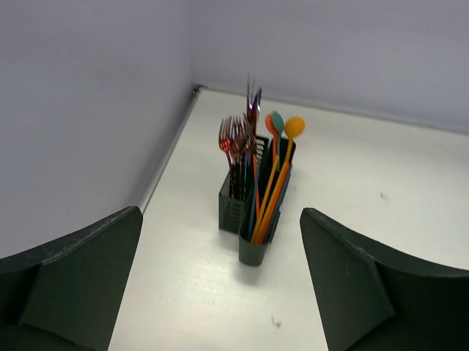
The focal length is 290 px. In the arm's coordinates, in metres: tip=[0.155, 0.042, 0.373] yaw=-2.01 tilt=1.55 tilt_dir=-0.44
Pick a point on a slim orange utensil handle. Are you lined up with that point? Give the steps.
Slim orange utensil handle: pixel (275, 160)
Where the gripper would land if lowered straight down: (221, 337)
Offset right in the image ≈ 0.096 m
Offset up in the image ≈ 0.284 m
Image right, in the arm's axes = (cos(yaw), sin(yaw)) = (cos(-2.01), sin(-2.01)) = (-0.425, -0.905)
Image up, in the arm's axes = (-sin(yaw), cos(yaw)) = (0.905, -0.425)
Move = offset right · image right + offset up · image up = 0.096 · (-0.425, -0.905) + 0.284 · (0.905, -0.425) = (0.216, -0.208) m
New position = tip + move = (0.155, 0.042) + (0.216, -0.208) = (0.371, -0.166) m
Distance to move = √(0.216² + (-0.208)²) = 0.300 m
Lined up (within 0.02 m)? 0.300 ≥ 0.02, so no
